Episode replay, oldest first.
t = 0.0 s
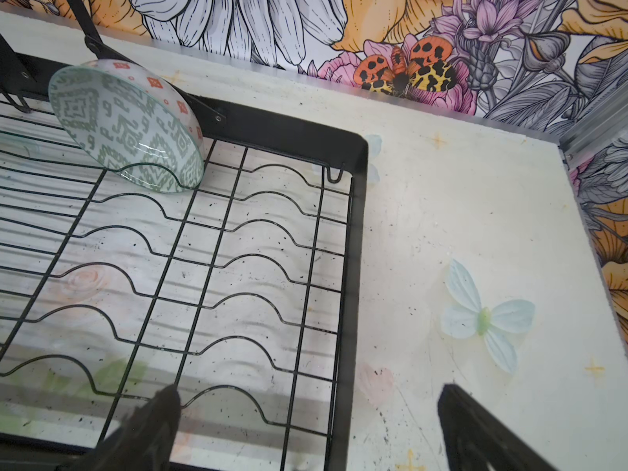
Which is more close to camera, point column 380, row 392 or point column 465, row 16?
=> point column 380, row 392
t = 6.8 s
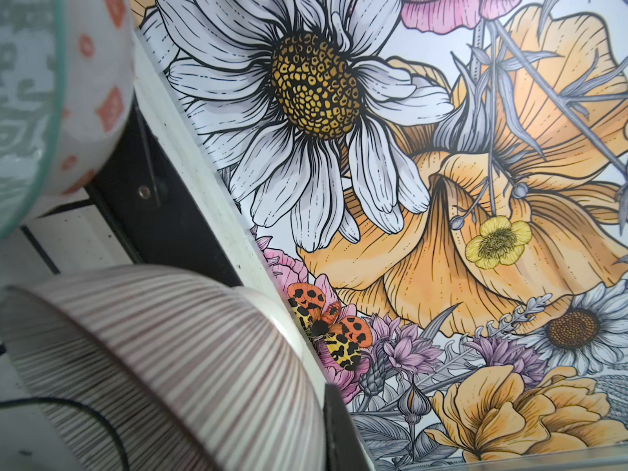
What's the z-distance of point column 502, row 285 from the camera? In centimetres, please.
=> approx. 31.0 centimeters
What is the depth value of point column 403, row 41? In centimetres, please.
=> approx. 25.6 centimeters
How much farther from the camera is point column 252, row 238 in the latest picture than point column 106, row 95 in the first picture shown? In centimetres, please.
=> 9.5 centimeters
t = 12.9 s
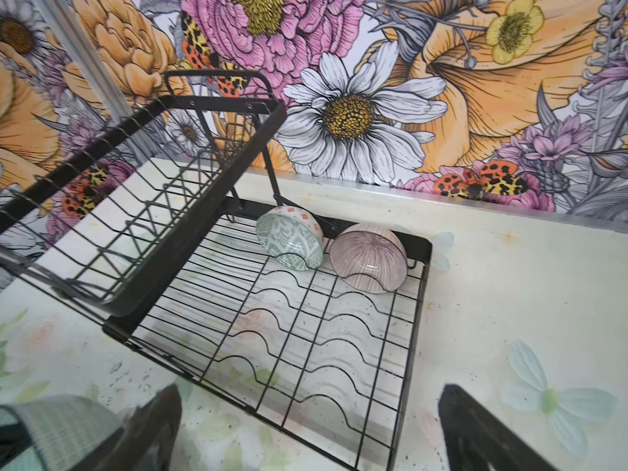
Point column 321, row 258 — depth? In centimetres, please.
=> approx. 41.5 centimeters
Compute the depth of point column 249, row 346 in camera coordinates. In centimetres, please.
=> approx. 38.5 centimeters
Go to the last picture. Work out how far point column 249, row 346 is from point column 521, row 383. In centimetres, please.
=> approx. 35.9 centimeters
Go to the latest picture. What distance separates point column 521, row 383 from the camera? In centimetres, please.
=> approx. 31.8 centimeters
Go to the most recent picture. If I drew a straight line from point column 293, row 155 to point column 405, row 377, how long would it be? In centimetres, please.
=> approx. 49.3 centimeters
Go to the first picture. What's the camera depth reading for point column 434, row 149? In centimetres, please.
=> approx. 38.1 centimeters
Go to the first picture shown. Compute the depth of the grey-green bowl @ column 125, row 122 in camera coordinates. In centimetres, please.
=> approx. 26.2 centimeters
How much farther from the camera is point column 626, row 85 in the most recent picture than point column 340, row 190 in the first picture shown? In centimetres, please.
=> 5.2 centimeters
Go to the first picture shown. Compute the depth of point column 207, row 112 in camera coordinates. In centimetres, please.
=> approx. 26.8 centimeters
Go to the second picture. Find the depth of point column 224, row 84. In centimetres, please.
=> approx. 29.2 centimeters
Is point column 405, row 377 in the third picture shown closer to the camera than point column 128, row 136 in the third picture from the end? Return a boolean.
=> false
